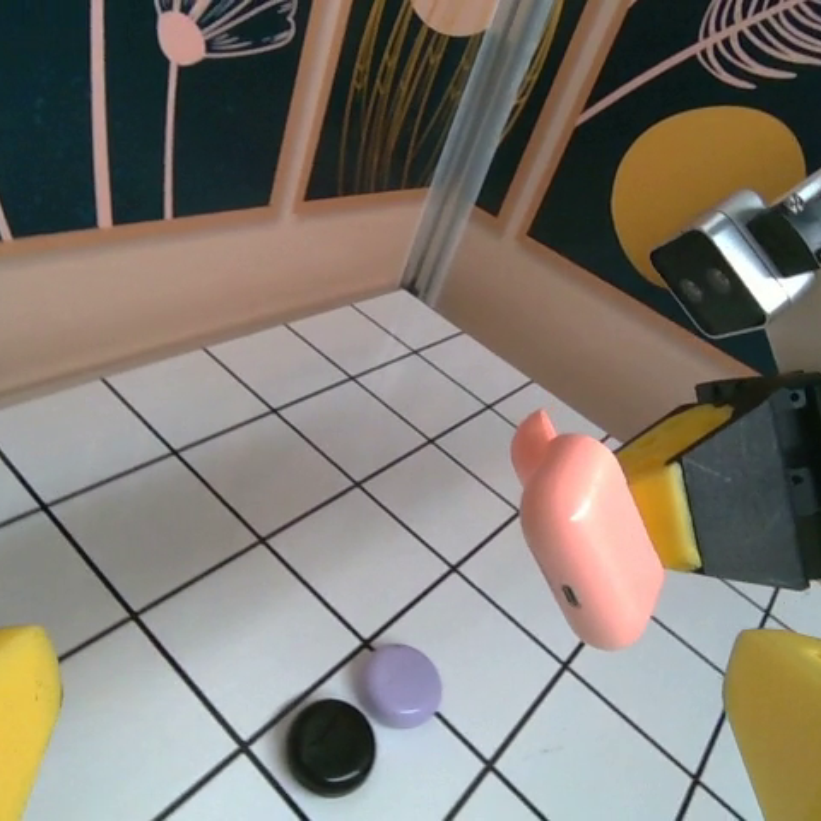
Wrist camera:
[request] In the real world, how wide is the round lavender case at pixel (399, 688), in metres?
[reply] 0.047 m.
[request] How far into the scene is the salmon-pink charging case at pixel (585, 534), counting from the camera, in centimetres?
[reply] 16.8 cm.
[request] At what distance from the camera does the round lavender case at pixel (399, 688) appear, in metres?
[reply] 0.389 m.
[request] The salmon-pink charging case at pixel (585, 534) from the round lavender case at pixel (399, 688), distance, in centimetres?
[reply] 25.8 cm.
